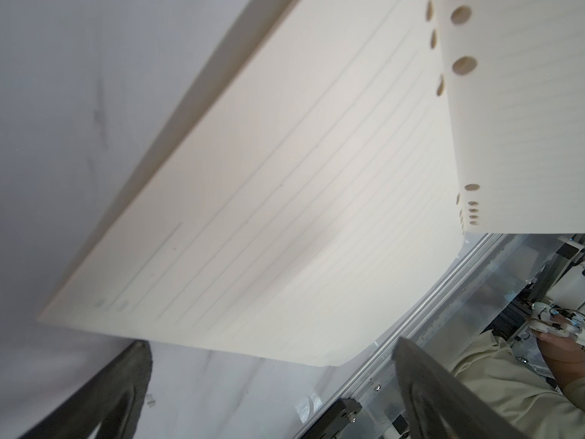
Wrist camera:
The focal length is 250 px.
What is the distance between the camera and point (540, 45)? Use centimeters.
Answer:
Approximately 8.7 cm.
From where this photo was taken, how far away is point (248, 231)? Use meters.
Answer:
Approximately 0.089 m.
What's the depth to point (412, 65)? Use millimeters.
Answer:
Approximately 87 mm.
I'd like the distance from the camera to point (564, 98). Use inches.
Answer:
Approximately 3.9 in.
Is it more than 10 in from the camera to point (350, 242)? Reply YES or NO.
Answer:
NO.
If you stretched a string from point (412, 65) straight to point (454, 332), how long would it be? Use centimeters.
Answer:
Approximately 48.2 cm.
